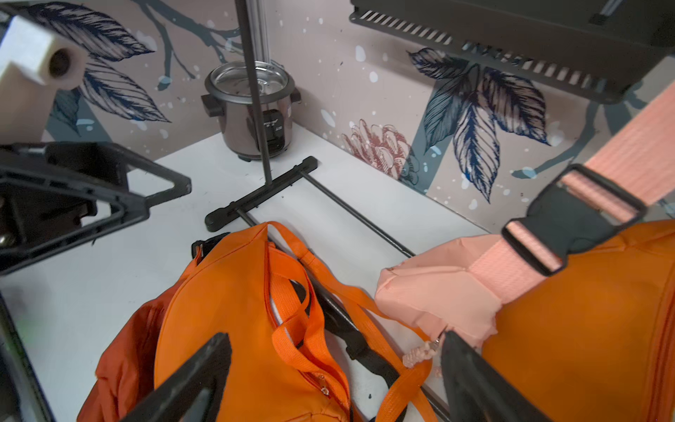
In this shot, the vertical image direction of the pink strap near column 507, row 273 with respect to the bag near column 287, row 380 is up.
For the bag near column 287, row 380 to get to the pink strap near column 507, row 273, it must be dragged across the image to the right.
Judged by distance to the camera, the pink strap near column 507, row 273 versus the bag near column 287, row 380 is closer.
